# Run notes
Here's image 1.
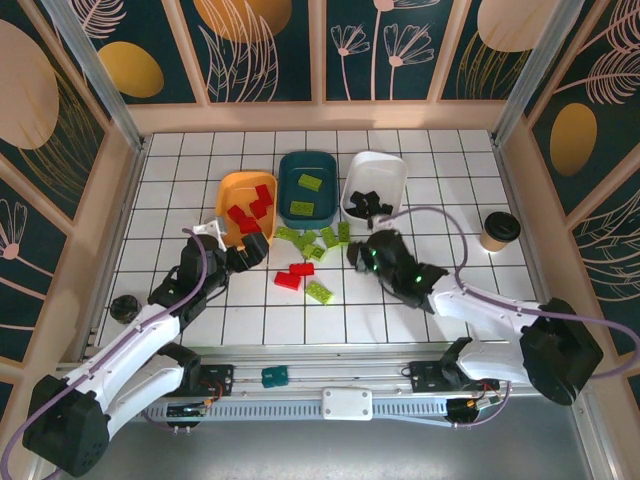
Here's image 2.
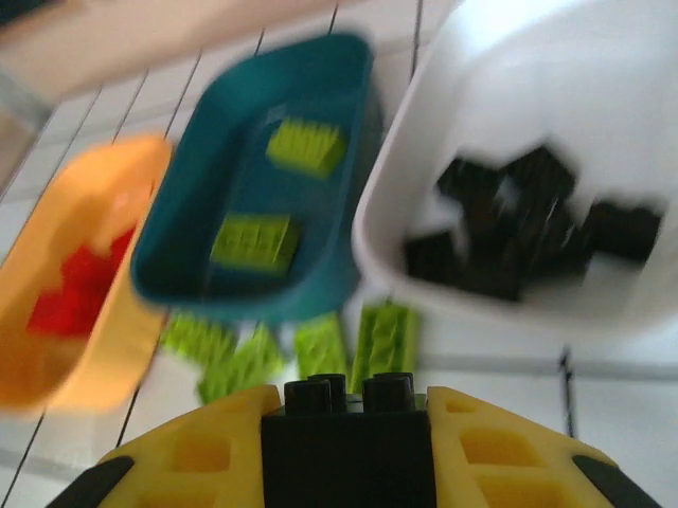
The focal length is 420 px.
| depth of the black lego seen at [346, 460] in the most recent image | 6.4 cm |
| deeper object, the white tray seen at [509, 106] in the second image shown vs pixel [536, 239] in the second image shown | The white tray seen at [509, 106] in the second image shown |
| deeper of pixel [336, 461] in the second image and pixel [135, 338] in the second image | Pixel [135, 338] in the second image |
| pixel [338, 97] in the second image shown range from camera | 37.9 cm |
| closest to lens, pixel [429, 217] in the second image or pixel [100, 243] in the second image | Pixel [429, 217] in the second image |
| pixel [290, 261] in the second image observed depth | 31.5 cm |
